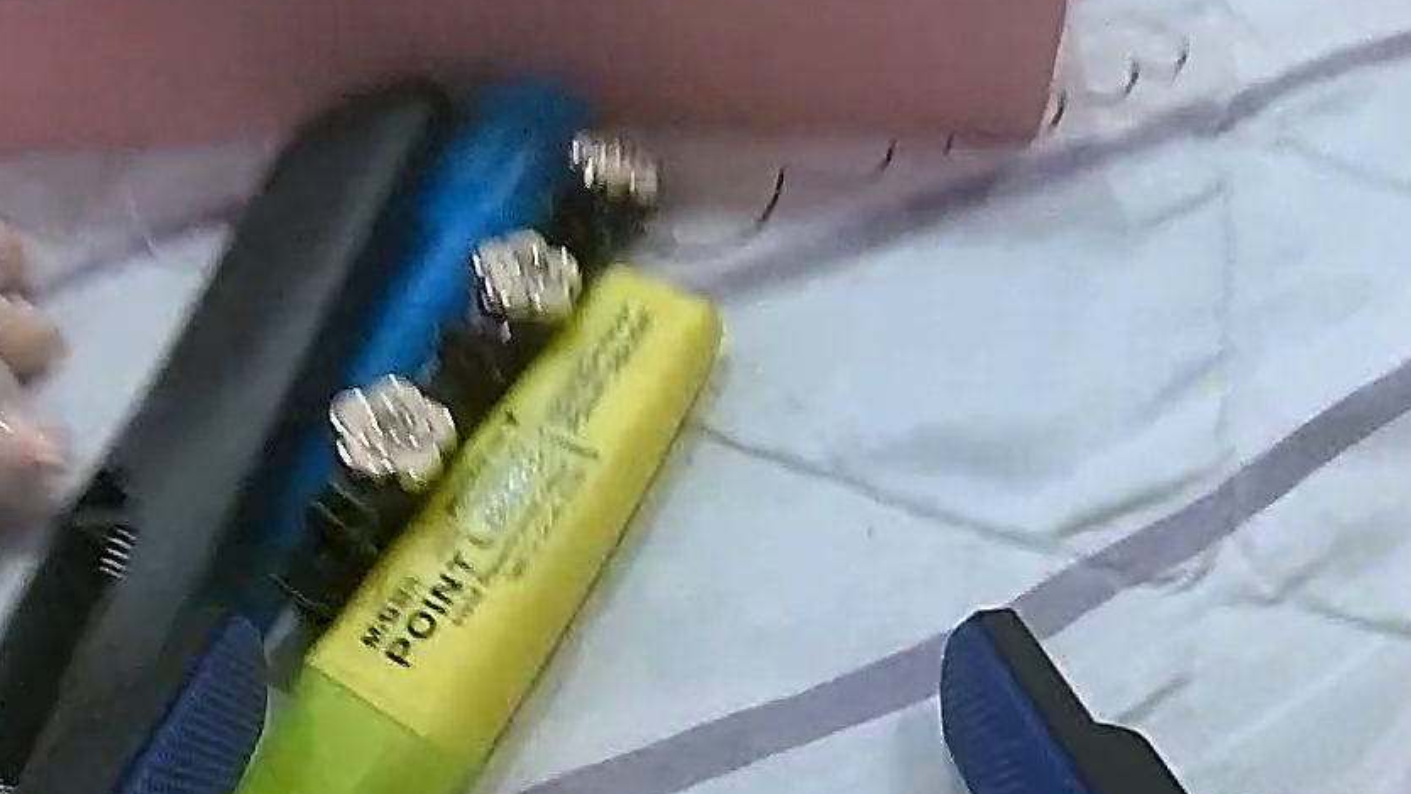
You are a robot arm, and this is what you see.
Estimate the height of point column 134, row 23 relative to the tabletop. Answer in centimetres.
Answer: 2.8
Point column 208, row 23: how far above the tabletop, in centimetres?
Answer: 2.5
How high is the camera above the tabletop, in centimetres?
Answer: 13.0
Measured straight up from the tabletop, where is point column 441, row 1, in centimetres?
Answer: 2.6
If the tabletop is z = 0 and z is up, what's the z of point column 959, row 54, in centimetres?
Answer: 1.6
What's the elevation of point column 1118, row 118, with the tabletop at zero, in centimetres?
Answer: 0.0
